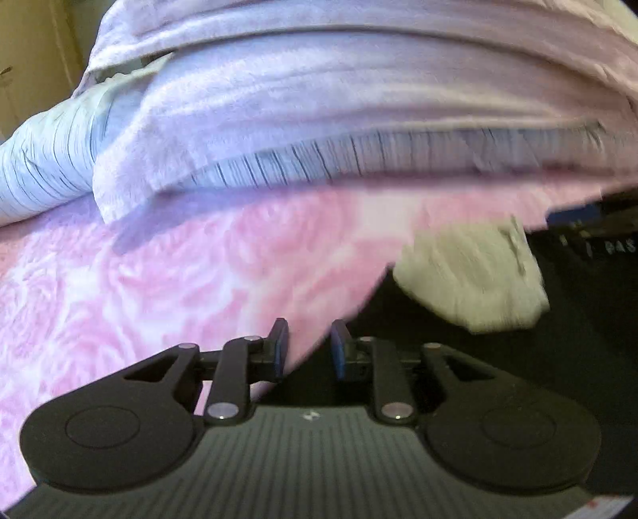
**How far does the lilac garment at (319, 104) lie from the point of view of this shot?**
19.8 cm

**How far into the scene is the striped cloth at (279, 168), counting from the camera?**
23.1 cm

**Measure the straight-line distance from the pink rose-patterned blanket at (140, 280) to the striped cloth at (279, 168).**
14.3 cm

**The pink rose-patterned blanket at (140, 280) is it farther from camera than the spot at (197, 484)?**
yes

